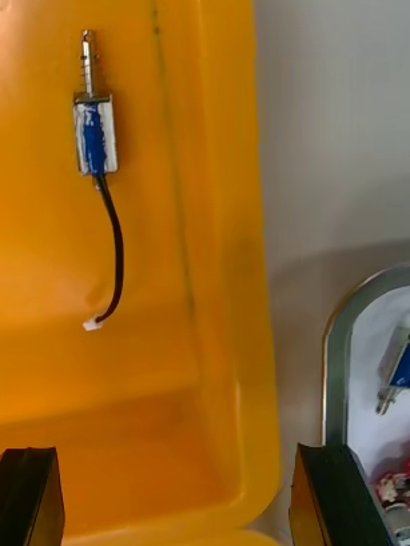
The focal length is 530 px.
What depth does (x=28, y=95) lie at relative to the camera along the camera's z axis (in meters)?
0.193

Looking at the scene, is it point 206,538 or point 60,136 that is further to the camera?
point 206,538

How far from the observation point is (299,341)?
10.83 inches

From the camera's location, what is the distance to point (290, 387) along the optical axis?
11.36 inches

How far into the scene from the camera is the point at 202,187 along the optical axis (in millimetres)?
172

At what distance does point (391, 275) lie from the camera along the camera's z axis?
0.228 m

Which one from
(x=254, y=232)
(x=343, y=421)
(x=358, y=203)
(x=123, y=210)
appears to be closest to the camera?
(x=254, y=232)

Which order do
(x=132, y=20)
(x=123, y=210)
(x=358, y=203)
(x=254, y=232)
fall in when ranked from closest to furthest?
(x=254, y=232) → (x=132, y=20) → (x=123, y=210) → (x=358, y=203)

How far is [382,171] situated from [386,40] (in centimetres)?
5.7

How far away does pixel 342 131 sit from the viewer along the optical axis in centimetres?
22.6

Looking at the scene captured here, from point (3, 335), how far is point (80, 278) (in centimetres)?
4.6

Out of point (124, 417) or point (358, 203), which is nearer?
point (358, 203)

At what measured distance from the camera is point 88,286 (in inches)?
9.32

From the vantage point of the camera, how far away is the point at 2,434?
263 millimetres

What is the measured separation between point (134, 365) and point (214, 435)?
5.0 cm

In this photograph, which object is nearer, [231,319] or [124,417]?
[231,319]

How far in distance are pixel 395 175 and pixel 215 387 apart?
12.6 cm

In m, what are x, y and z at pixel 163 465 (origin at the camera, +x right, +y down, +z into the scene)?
(-0.019, 0.084, 0.241)

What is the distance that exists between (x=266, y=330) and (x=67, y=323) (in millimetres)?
104

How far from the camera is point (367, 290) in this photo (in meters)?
0.229

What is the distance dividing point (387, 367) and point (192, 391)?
10.5 centimetres

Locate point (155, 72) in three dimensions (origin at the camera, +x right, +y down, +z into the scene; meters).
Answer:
(-0.019, -0.078, 0.197)

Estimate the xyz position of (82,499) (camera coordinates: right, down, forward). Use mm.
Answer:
(-52, 95, 229)
